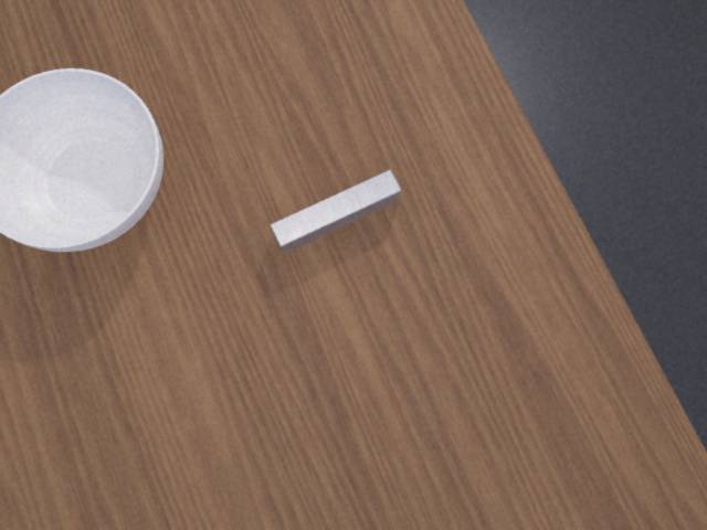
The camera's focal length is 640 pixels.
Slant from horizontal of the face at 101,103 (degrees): 52 degrees
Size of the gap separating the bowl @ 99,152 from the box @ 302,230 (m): 0.11 metres
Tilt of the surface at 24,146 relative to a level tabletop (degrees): 42 degrees
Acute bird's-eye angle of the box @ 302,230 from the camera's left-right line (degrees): 26 degrees
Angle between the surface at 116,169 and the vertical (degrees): 90 degrees
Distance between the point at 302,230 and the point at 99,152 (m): 0.23 metres
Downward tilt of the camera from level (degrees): 77 degrees
